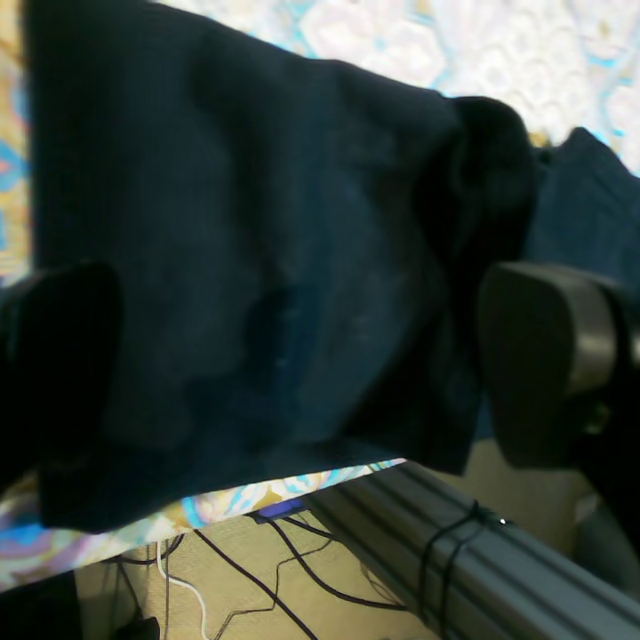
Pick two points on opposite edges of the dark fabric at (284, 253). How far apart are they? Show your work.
Actual span ~ 15.9 cm
Opposite edges: (278, 49), (292, 475)
Span in the image = sqrt((292 - 278)**2 + (475 - 49)**2) = 426 px
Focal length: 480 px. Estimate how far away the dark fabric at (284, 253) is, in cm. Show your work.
Depth = focal length * actual span / span in the image = 480 * 15.9 / 426 = 17.9 cm
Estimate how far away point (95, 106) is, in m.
0.15
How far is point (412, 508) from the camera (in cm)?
32.5
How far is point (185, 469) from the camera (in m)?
0.19
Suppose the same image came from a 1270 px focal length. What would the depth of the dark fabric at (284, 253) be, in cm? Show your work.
Depth = focal length * actual span / span in the image = 1270 * 15.9 / 426 = 47.4 cm
